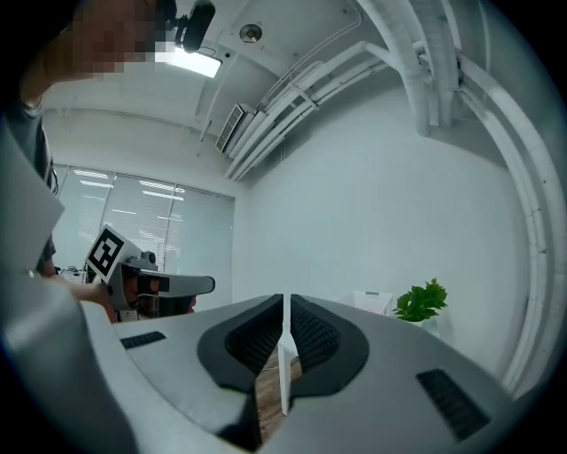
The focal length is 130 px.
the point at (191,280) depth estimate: 0.16 m
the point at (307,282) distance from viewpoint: 1.29 m
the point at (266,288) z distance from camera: 1.80 m
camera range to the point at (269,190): 2.08 m
